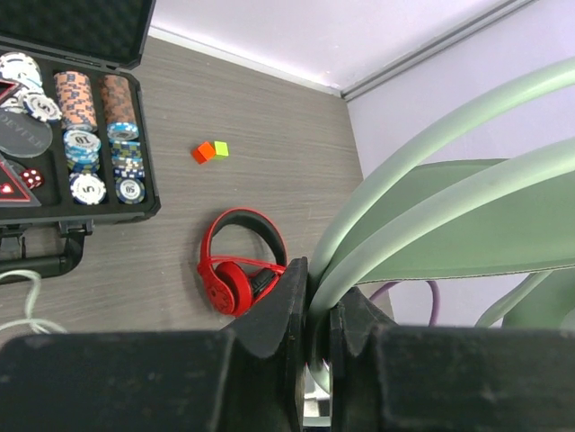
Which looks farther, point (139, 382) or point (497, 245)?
point (497, 245)

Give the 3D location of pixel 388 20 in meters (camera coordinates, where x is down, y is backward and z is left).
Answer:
(-0.409, -0.794, -0.212)

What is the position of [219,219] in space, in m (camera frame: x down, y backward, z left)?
(0.005, -0.637, 0.107)

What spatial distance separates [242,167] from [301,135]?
0.209 m

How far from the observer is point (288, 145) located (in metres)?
0.851

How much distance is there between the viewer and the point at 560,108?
2.394 ft

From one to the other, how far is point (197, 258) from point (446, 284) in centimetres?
59.6

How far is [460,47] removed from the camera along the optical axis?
86.7cm

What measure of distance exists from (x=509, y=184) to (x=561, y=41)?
88.6 centimetres

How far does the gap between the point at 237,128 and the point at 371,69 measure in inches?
17.03

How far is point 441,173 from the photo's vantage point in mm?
116

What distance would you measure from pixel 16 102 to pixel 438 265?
522 mm

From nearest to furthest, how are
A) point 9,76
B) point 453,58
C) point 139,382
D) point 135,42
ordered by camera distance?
1. point 139,382
2. point 9,76
3. point 135,42
4. point 453,58

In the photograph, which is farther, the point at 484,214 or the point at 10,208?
the point at 10,208

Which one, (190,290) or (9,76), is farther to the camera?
(190,290)

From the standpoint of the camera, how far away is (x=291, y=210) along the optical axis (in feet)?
2.646

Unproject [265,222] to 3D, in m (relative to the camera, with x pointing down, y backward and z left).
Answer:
(0.012, -0.693, 0.037)

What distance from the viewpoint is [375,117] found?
1028 millimetres

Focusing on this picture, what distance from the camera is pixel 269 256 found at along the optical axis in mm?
733

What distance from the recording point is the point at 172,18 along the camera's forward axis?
2.252ft

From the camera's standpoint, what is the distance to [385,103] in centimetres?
100.5

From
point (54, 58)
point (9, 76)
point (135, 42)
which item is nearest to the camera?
point (9, 76)

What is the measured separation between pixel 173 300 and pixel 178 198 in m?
0.160
